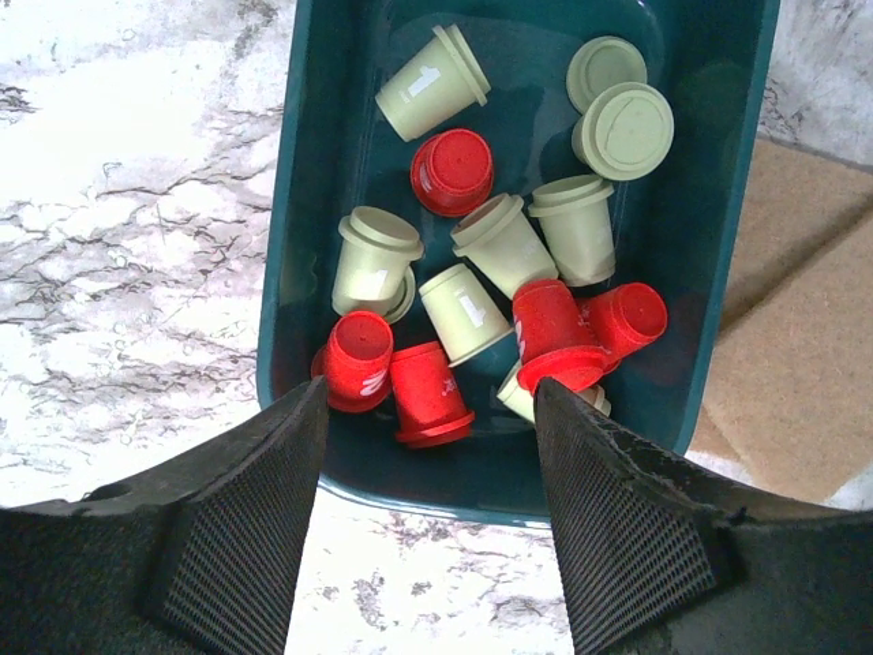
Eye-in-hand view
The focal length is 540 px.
Question: distance gripper fingertips→the dark teal storage basket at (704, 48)?
Options: 18 cm | 12 cm
Answer: 18 cm

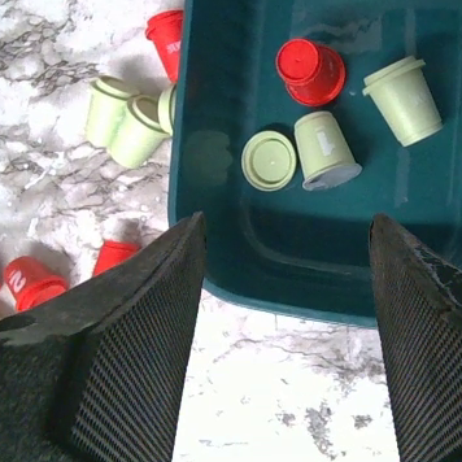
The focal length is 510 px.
Question: distance gripper fingertips→the red pod at (310, 68)?
Options: 14 cm | 26 cm
Answer: 14 cm

